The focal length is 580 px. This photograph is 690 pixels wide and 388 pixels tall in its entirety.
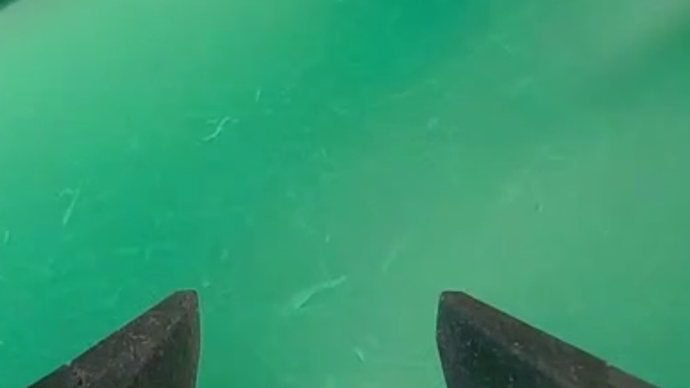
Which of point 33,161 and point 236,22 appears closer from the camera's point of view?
point 33,161

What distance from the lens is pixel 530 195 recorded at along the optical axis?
37.1 centimetres

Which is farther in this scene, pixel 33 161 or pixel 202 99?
pixel 202 99

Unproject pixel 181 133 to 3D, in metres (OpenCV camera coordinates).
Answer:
(-0.097, -0.036, 0.334)

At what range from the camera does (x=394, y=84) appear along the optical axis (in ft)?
1.243

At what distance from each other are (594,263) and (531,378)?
31.2cm

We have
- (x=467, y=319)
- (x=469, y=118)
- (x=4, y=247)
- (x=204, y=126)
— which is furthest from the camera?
(x=469, y=118)

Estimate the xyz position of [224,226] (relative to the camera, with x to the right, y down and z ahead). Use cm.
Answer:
(-6.8, 1.8, 32.0)

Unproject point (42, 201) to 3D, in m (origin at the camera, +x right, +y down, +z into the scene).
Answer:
(-0.167, 0.004, 0.301)

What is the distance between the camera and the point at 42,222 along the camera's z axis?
297mm

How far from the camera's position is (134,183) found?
0.317 m

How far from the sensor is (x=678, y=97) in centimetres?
42.6

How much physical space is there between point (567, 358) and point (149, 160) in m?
0.285

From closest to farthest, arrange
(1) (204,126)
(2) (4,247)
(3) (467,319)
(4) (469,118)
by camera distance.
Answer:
(3) (467,319) < (2) (4,247) < (1) (204,126) < (4) (469,118)

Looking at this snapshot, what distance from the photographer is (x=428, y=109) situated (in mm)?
378

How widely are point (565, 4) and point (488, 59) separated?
3.21 inches

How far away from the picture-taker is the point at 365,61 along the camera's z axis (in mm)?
381

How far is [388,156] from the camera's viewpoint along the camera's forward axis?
35.9 cm

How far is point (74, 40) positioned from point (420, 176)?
0.748 ft

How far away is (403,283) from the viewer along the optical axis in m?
0.332

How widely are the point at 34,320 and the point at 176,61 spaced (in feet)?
0.568

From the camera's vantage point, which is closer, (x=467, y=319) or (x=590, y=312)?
(x=467, y=319)

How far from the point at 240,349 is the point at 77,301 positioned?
8.9 centimetres
